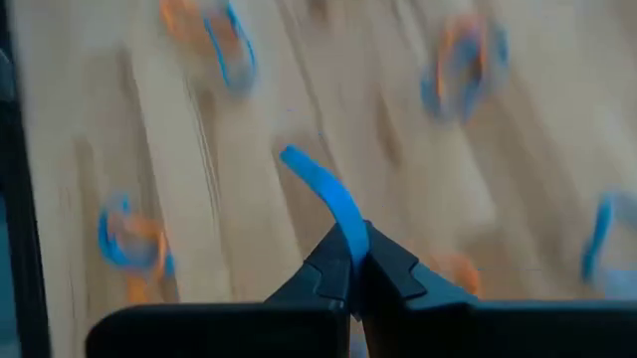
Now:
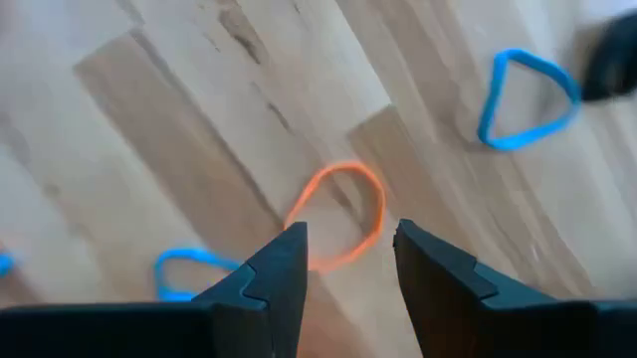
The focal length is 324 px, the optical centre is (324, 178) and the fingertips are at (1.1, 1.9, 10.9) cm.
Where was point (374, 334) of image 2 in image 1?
out of view
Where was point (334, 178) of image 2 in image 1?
[437, 263]
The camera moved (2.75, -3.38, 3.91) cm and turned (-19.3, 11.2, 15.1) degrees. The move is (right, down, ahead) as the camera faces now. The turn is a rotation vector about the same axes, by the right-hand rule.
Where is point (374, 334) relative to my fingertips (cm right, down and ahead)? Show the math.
In image 1: out of view, so can't triangulate
Depth ≈ 20.0 cm
Right of the camera = (x - centre x) * depth / focal length = (374 - 324) * 20.0 / 324 = 3.1 cm
Down from the camera = (y - centre y) * depth / focal length = (334 - 178) * 20.0 / 324 = 9.6 cm
From the fingertips = (right, down, depth) - fingertips = (3.1, 9.6, 20.0) - (1.1, 1.9, 10.9) = (2.0, 7.7, 9.1) cm
Is that point where the fingertips would close? no
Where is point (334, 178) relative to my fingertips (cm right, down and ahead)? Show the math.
In image 1: (437, 263)
Lens distortion: small
Without the rotation = (437, 263) rotated by (19.3, -11.2, -15.1) degrees = (371, 129)
Shift in y = 129 - 178 = -49 px
Pixels from centre = 129 - 178 = -49 px
Depth = (focal length * move down - pixels from centre * move ahead) / shift = (324 * (-3.38) - (-49) * 3.91) / (-49) = (-1095.12 - (-191.59)) / (-49) = -903.53 / (-49) = 18.4 cm
Right of the camera = (x - centre x) * depth / focal length = (334 - 324) * 18.4 / 324 = 0.6 cm
Down from the camera = (y - centre y) * depth / focal length = (178 - 178) * 18.4 / 324 = 0.0 cm
From the fingertips = (right, down, depth) - fingertips = (0.6, 0.0, 18.4) - (1.1, 1.9, 10.9) = (-0.5, -1.9, 7.5) cm
Is that point where the fingertips would close? no
